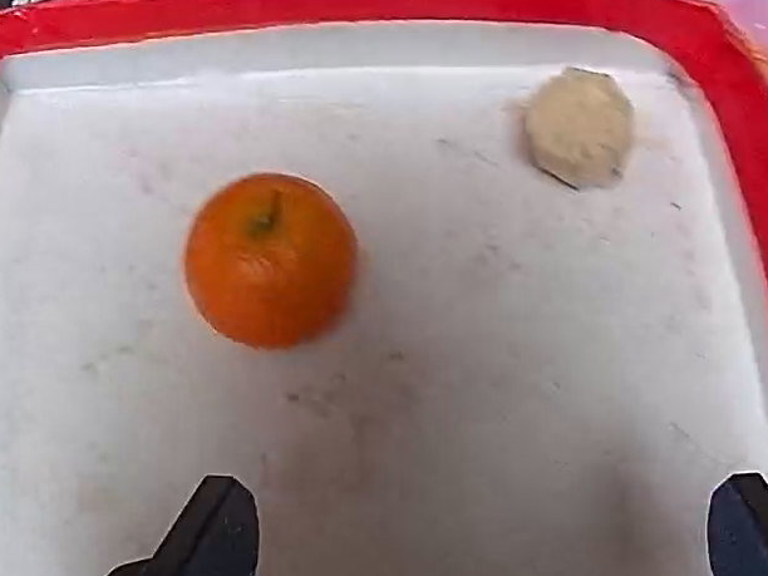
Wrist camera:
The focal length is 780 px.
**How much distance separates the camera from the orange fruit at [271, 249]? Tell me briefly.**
Somewhere near 14.2 cm.

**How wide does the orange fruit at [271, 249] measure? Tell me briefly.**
Around 3.4 cm across.

